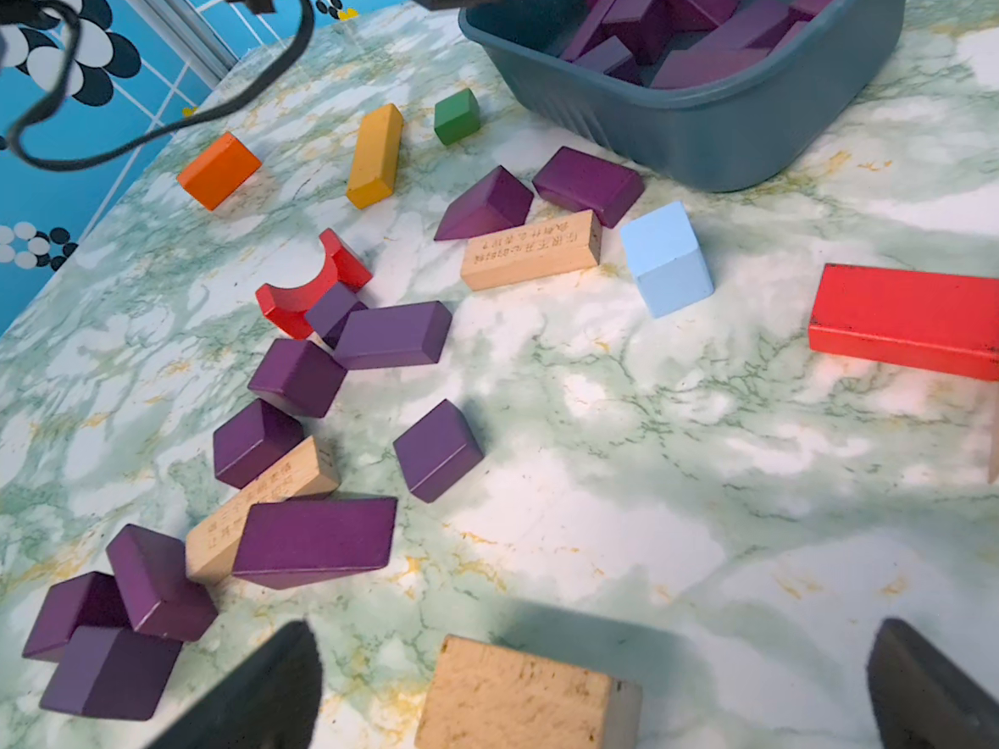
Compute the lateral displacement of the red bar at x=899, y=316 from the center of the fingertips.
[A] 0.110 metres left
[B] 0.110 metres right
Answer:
[B]
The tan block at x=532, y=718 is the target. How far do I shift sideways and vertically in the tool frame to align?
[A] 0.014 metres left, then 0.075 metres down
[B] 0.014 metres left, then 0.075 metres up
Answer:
[A]
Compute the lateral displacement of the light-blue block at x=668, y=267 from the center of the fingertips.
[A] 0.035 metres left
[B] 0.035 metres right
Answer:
[B]
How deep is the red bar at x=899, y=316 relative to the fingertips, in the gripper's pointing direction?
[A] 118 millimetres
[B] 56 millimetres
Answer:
[A]
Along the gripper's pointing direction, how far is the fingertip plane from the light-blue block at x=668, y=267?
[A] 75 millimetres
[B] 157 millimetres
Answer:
[B]
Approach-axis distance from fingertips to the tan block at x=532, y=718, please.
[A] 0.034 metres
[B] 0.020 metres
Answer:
[A]
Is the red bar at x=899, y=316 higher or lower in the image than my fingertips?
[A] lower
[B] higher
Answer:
[B]
